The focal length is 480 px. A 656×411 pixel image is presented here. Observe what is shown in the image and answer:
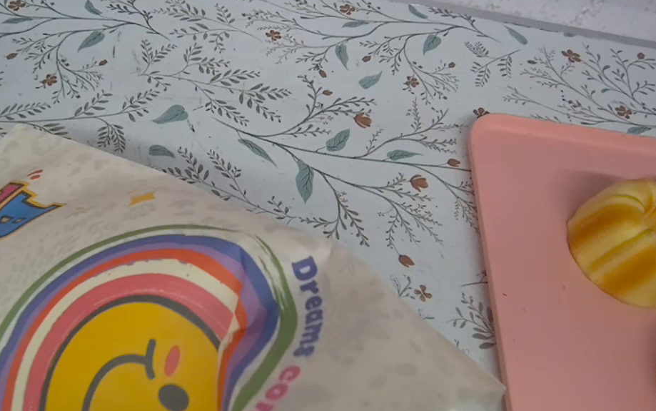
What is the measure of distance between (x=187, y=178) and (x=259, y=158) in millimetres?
65

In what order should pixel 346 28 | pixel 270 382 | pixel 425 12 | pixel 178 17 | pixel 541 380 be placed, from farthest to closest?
pixel 425 12 > pixel 346 28 > pixel 178 17 > pixel 541 380 > pixel 270 382

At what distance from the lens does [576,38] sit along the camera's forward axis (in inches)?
23.21

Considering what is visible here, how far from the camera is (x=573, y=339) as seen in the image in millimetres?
389

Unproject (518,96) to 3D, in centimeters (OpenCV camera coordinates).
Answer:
(17.7, -9.8, 52.0)

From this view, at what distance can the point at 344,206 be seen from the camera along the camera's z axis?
404mm

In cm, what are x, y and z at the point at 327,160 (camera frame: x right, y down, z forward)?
(-0.6, -3.6, 42.5)

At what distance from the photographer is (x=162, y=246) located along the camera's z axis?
14.1cm

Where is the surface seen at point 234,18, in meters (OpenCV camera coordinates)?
(-0.100, -0.178, 0.491)

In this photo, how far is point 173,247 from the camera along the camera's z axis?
14.1 centimetres

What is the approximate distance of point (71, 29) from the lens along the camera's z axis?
0.434m

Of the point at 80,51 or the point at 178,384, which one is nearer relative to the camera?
the point at 178,384

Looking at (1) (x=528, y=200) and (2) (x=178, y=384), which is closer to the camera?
(2) (x=178, y=384)

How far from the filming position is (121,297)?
0.133m

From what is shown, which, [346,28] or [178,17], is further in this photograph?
[346,28]

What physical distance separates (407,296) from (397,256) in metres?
0.030

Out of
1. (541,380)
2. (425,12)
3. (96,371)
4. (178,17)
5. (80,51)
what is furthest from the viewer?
(425,12)

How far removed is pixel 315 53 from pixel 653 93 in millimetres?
344

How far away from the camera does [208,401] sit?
116 mm

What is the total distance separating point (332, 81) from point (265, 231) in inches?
13.84

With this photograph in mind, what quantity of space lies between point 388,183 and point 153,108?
213 mm

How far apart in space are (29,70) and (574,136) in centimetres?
50.1

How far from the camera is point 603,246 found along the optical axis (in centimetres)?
41.5
